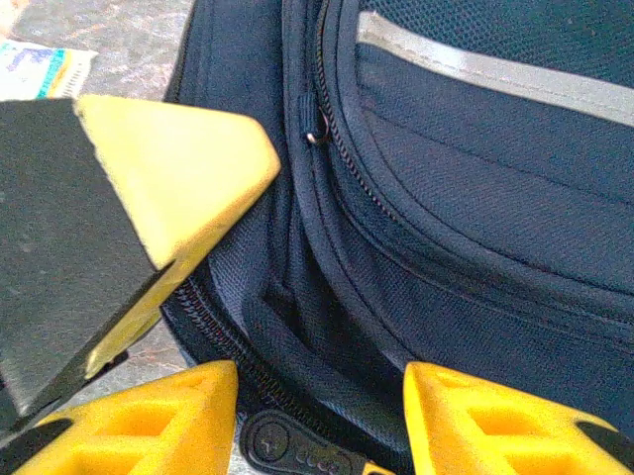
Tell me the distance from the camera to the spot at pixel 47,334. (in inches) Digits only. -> 2.6
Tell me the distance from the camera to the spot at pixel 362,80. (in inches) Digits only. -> 3.9
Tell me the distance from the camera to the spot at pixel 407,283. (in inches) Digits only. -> 4.1
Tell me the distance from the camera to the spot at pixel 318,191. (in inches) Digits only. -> 3.8
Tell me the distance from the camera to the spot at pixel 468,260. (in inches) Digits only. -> 3.9
